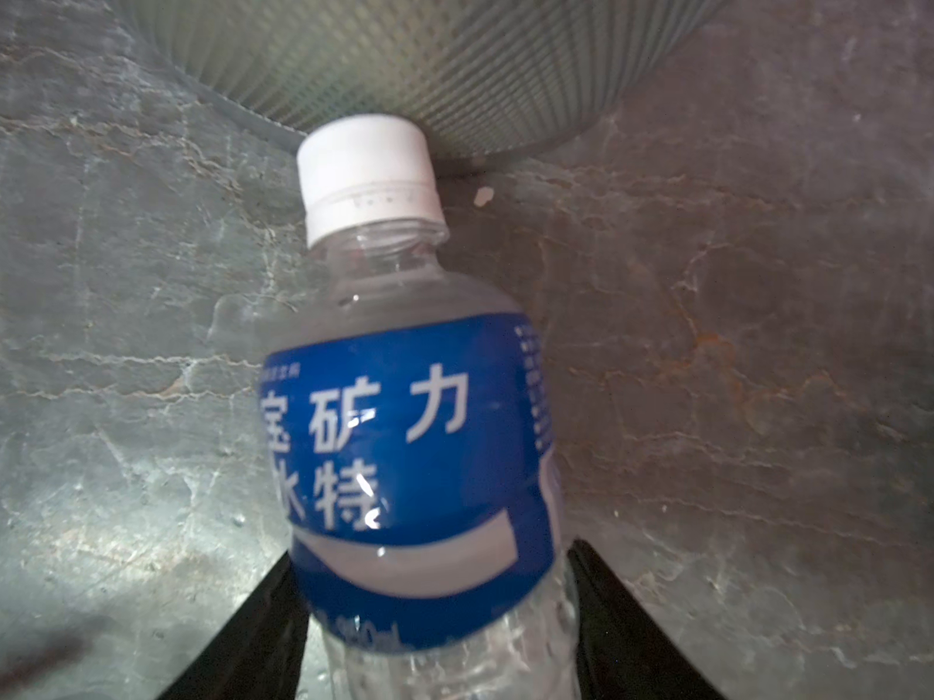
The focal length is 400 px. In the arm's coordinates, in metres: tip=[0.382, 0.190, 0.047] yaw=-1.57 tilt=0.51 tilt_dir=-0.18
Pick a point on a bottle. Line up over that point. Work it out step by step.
Bottle: pixel (406, 426)
Where the gripper would land: (417, 511)
Offset right in the image ≈ -0.007 m
Offset up in the image ≈ 0.037 m
Image right, in the arm's axes = (cos(yaw), sin(yaw)) = (cos(-1.57), sin(-1.57)) = (0.001, -1.000)
Image up, in the arm's axes = (-sin(yaw), cos(yaw)) = (1.000, 0.001)
Move = offset right · image right + offset up · image up = -0.007 · (0.001, -1.000) + 0.037 · (1.000, 0.001) = (0.037, 0.007) m
New position = tip + move = (0.382, 0.190) + (0.037, 0.007) = (0.419, 0.197) m
Length of the move = √(0.037² + 0.007²) = 0.038 m
Lined up already (within 0.02 m)? 0.038 ≥ 0.02, so no
